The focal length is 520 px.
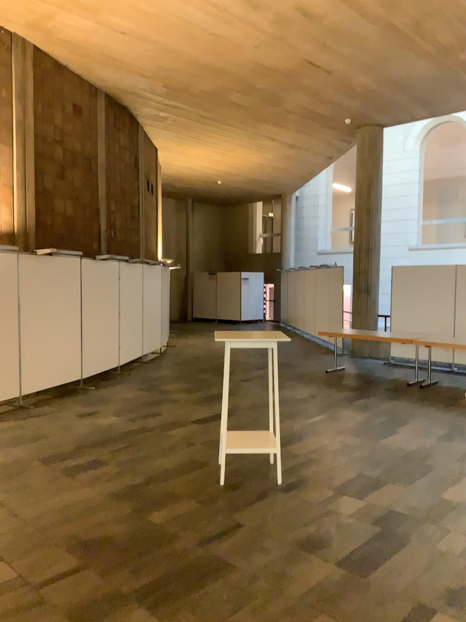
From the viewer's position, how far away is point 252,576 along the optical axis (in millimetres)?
2848

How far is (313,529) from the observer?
3387 millimetres

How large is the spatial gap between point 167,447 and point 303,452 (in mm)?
1279

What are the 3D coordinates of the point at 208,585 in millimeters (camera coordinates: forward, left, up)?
(2748, 124, -1495)

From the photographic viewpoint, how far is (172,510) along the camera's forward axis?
12.0 ft

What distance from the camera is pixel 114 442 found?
197 inches

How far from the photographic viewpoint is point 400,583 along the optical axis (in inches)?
110

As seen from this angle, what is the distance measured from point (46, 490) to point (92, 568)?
1221mm

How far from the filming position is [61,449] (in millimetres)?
4805

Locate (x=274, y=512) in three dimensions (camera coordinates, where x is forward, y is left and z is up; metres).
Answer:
(3.63, -0.30, -1.46)

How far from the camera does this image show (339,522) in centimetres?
349

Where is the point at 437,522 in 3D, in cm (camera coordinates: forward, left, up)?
(350, -139, -147)

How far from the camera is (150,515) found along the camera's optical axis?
357 cm

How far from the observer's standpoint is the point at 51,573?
2836 mm
